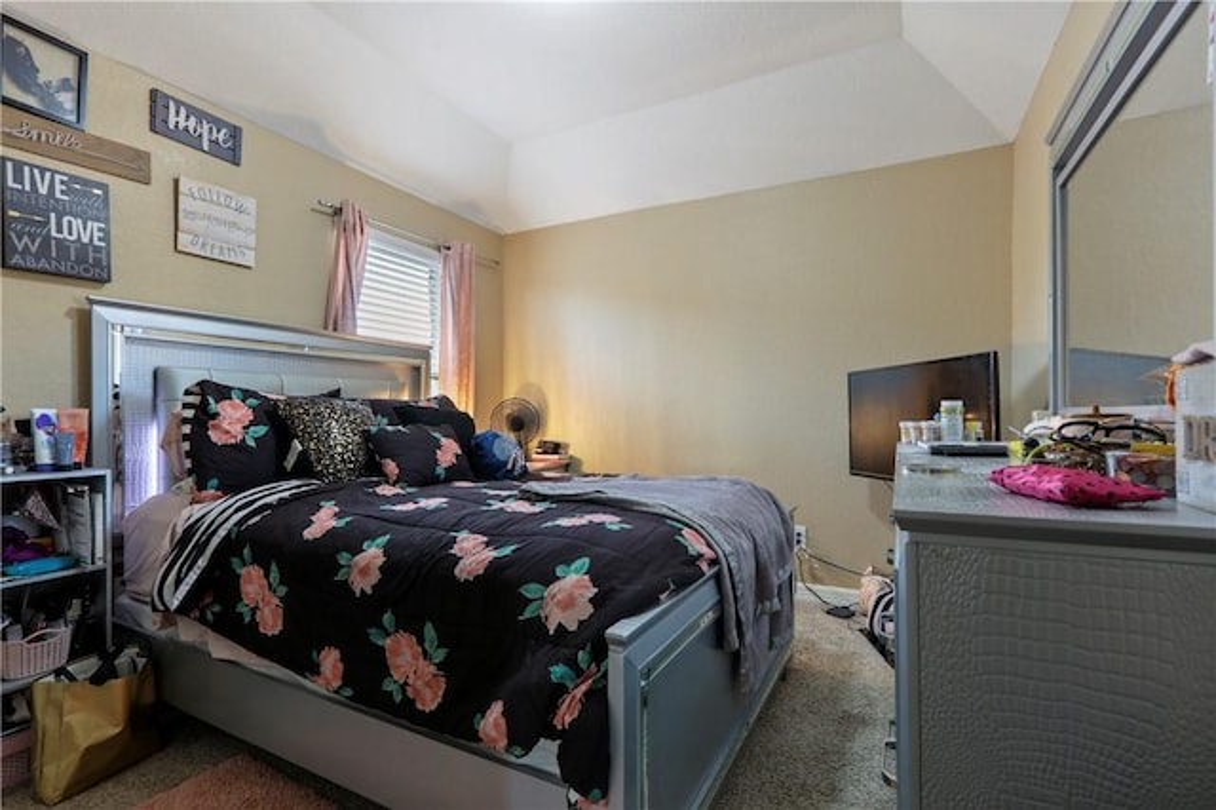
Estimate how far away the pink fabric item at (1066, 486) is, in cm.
77.1
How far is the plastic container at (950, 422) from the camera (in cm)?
218.8
